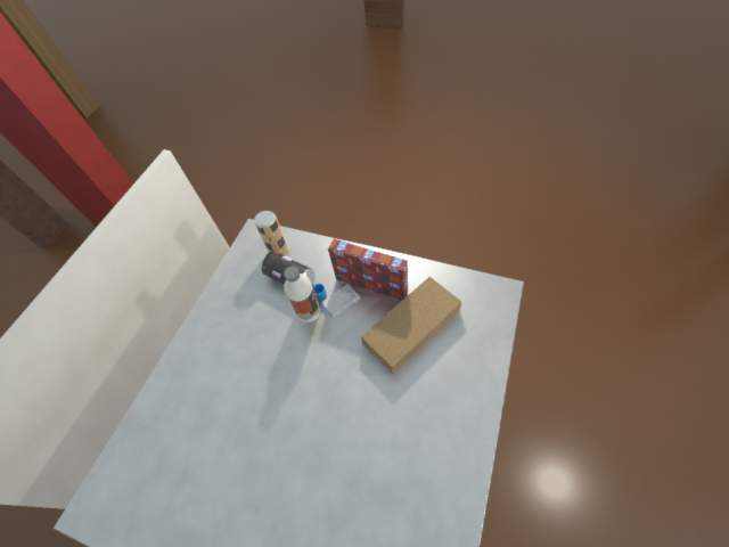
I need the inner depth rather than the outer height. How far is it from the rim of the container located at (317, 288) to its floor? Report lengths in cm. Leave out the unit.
2.7
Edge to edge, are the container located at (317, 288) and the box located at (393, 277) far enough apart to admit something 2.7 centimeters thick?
Yep
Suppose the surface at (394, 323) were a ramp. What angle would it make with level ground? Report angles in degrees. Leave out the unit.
0
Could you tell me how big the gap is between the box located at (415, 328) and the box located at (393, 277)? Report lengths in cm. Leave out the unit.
1.1
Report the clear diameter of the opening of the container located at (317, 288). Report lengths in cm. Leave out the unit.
2.6
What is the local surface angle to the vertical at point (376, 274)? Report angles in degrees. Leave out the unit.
0
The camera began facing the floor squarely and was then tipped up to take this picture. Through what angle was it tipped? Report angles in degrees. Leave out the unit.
33
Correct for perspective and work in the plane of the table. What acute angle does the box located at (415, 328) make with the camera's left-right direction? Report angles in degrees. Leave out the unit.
42
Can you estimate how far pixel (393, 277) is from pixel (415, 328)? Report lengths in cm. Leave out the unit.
12.0
